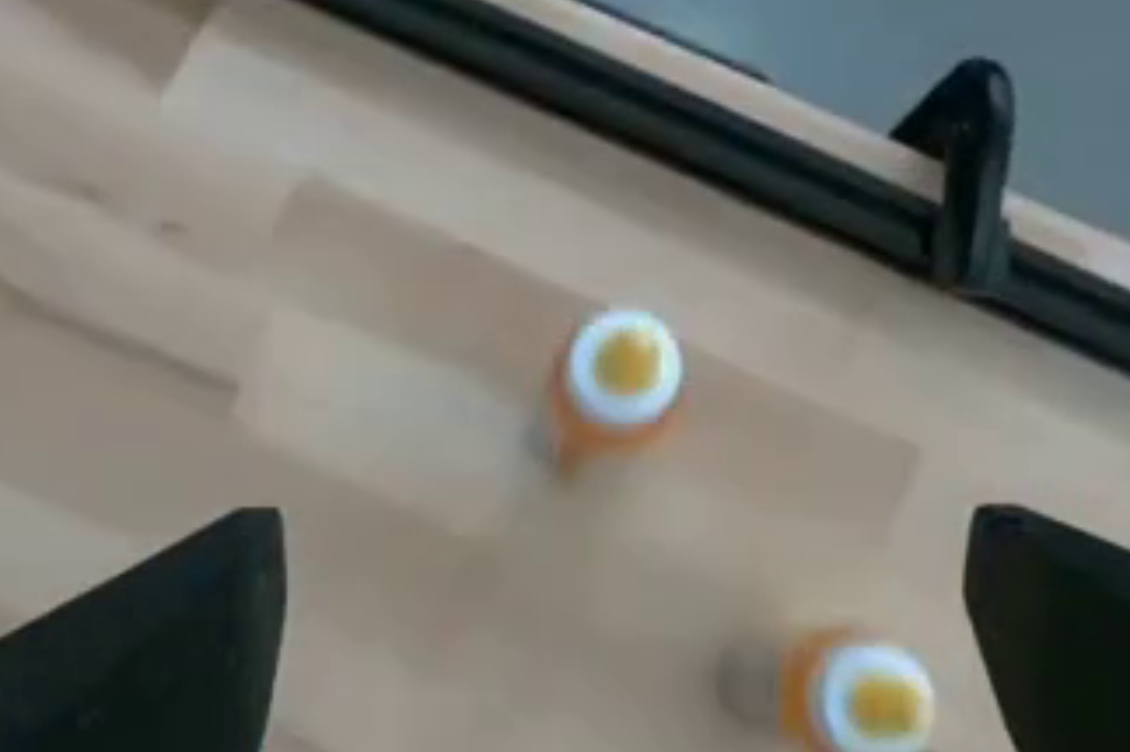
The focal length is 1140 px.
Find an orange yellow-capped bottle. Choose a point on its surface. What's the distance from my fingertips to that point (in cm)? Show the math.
Where the fingertips would meet: at (659, 568), depth ≈ 10.9 cm
Orange yellow-capped bottle: at (617, 369), depth ≈ 26.9 cm
Ahead = object depth - fingertip depth = 26.9 - 10.9 = 16.0 cm
Right of the fingertips ≈ 0.6 cm
Down from the fingertips ≈ -2.0 cm
Total distance = √(ahead² + right² + down²) = √(16.0² + 0.6² + (-2.0)²) = 16.1 cm
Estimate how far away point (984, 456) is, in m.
0.375
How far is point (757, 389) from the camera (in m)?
0.375
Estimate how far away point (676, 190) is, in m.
0.388
